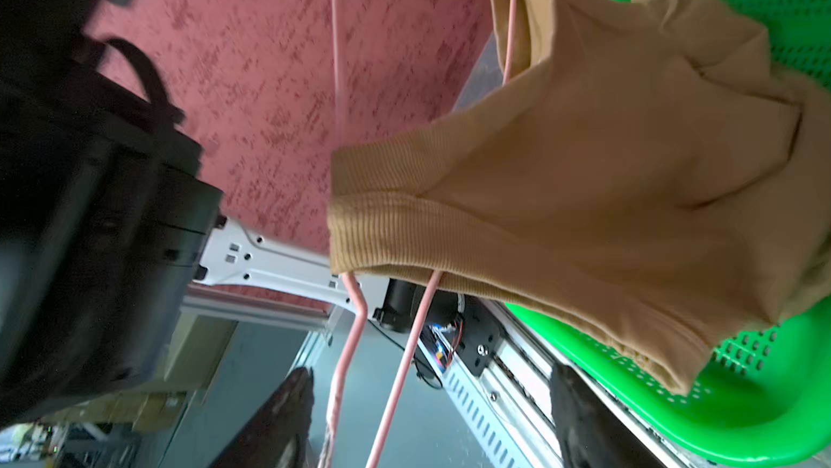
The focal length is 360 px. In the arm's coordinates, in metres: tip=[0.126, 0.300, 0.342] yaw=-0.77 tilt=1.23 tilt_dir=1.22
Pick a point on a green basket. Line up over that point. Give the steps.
Green basket: at (754, 441)
Where the gripper would land: (721, 415)
Error right in the picture ≈ 0.015 m
Error up in the picture ≈ -0.013 m
Picture right, in the arm's axes = (cos(yaw), sin(yaw)) = (cos(-0.77), sin(-0.77)) = (0.718, -0.696)
Picture up, in the arm's axes = (-sin(yaw), cos(yaw)) = (0.696, 0.718)
Move = error right × picture right + error up × picture up = 0.015 × (0.718, -0.696) + (-0.013) × (0.696, 0.718) = (0.002, -0.020) m
Target = tip + move = (0.126, 0.300) + (0.002, -0.020) = (0.128, 0.280) m
Length of the move = √(0.002² + (-0.020)²) = 0.02010 m
Already lined up (within 0.02 m)? 0.02010 ≥ 0.02, so no
